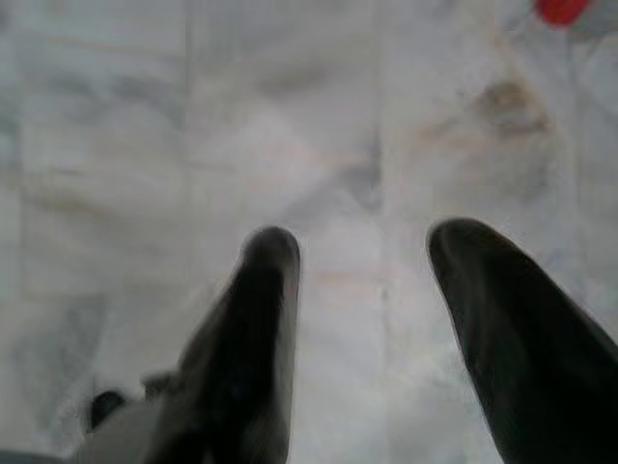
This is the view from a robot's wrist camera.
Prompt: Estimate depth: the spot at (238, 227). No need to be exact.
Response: 25 inches.

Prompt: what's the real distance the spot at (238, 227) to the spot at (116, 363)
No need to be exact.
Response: 11 inches.

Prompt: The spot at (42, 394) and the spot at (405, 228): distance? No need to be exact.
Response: 25 inches.

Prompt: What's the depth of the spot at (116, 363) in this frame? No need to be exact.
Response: 24 inches.

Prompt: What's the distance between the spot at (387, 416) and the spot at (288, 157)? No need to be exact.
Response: 17 inches.

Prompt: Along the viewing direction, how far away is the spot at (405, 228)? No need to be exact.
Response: 25 inches.

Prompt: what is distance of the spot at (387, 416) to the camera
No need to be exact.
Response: 25 inches.

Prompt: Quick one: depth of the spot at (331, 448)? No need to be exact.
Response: 24 inches.

